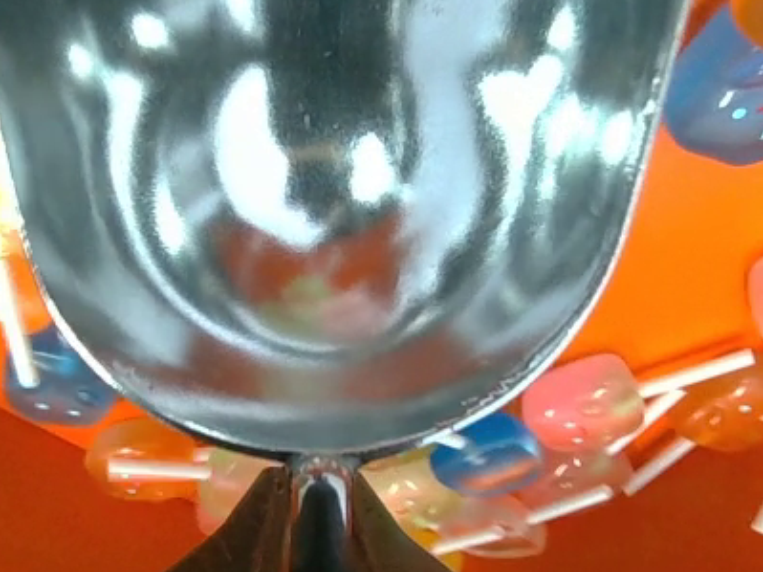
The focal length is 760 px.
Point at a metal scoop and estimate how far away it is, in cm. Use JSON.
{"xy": [327, 161], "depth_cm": 8.5}
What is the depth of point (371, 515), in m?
0.12
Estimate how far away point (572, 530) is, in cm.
15.1
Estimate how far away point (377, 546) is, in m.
0.11
